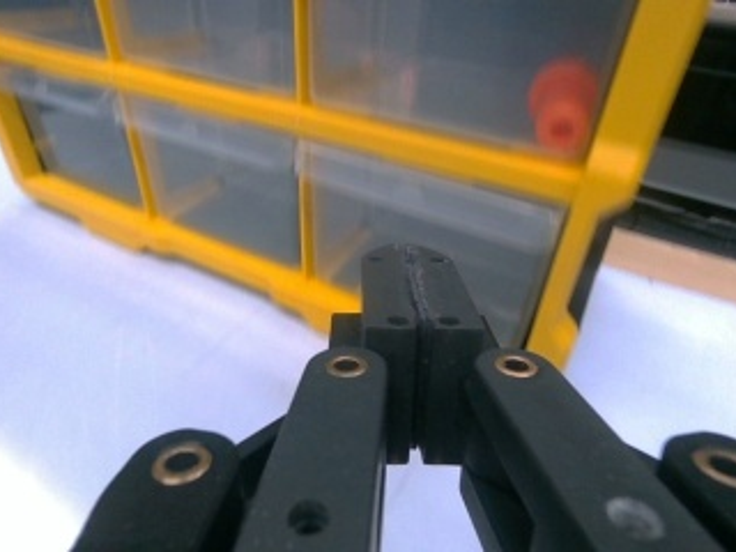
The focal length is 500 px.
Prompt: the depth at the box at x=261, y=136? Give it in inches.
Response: 9.2 inches

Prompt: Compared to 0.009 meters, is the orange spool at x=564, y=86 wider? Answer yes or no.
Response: yes

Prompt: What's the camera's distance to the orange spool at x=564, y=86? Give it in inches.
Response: 6.6 inches

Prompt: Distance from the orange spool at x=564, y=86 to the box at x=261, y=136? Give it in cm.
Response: 13.3 centimeters

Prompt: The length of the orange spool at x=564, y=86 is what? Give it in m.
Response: 0.030 meters

